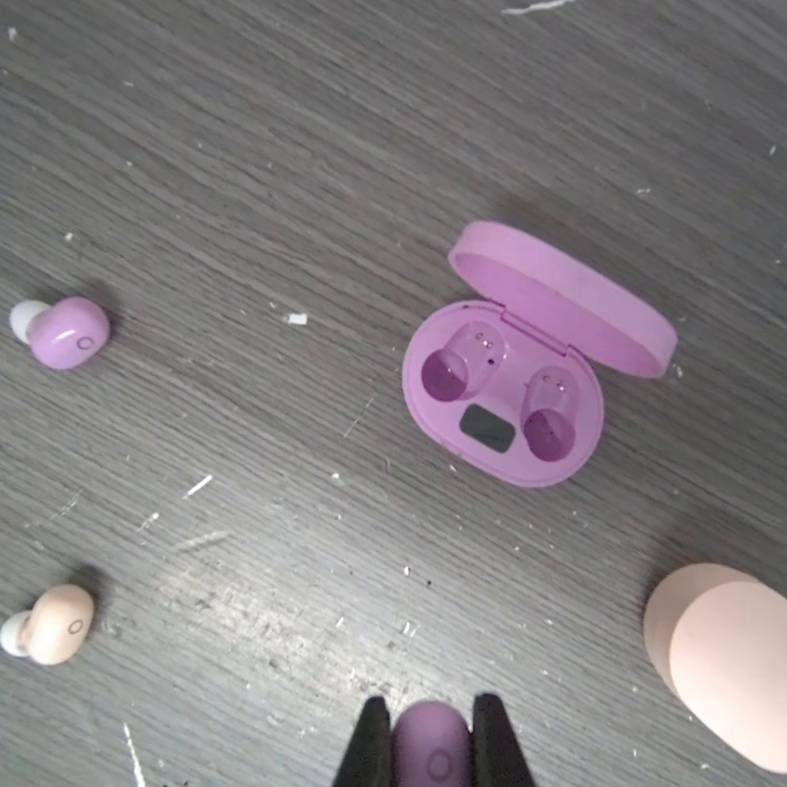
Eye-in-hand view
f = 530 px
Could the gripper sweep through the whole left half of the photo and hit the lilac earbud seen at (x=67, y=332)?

Yes

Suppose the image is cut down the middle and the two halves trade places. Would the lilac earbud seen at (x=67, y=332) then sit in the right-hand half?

Yes

